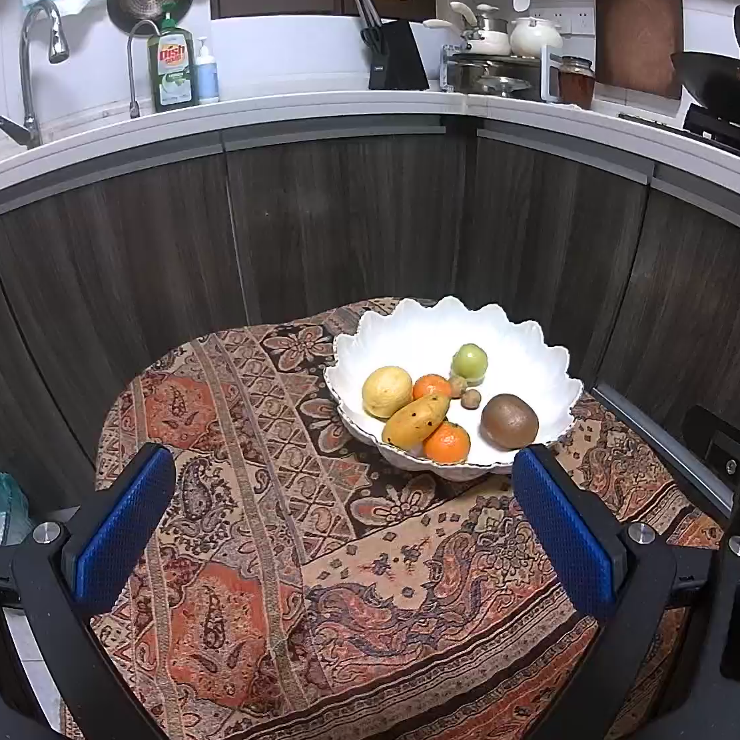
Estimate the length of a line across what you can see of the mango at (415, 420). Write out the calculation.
Real size: about 6.7 cm
Edges: (394, 446), (439, 393)
Apparent size = sqrt((439 - 394)^2 + (446 - 393)^2) = 70 px
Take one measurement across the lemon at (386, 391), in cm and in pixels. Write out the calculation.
Real size: about 5.3 cm
Edges: (362, 391), (411, 391)
Apparent size = 411 - 362 = 49 px
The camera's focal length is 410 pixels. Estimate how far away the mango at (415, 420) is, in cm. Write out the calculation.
Depth = focal length * real size / apparent size = 410 * 6.7 / 70 = 39.2 cm
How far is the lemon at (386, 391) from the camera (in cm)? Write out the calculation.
Depth = focal length * real size / apparent size = 410 * 5.3 / 49 = 44.3 cm
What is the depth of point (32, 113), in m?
0.67
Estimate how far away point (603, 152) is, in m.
0.44
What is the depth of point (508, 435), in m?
0.38
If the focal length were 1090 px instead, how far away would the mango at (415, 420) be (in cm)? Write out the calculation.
Depth = focal length * real size / apparent size = 1090 * 6.7 / 70 = 104.3 cm
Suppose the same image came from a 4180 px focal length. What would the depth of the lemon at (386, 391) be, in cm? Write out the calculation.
Depth = focal length * real size / apparent size = 4180 * 5.3 / 49 = 452.1 cm
